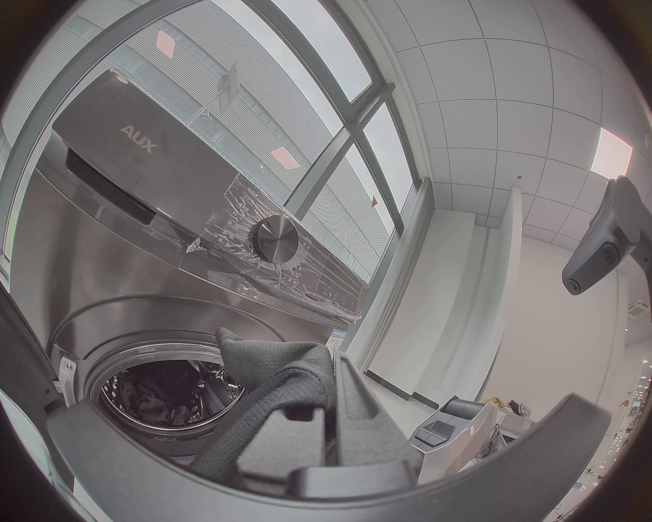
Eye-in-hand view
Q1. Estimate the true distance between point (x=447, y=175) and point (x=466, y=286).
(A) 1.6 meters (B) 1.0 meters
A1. A

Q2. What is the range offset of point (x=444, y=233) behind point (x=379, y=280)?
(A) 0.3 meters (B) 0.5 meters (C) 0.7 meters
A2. A

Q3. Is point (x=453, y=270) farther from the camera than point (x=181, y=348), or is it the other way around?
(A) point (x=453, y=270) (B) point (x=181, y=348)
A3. A

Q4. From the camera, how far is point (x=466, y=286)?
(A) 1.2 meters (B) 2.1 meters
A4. B

